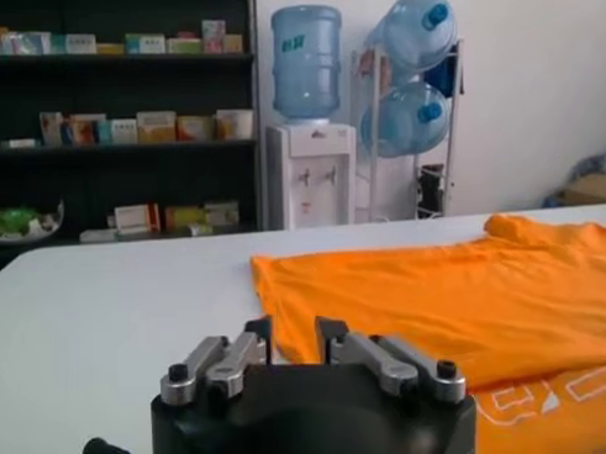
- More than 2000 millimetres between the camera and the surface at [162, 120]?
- no
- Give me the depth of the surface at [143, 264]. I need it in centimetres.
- 49.6 centimetres
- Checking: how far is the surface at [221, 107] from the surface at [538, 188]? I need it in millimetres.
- 1772 millimetres
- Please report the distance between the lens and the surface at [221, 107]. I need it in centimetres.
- 171.8 centimetres
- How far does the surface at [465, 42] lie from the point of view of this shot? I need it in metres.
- 1.958 metres
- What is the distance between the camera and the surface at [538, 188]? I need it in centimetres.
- 230.1 centimetres
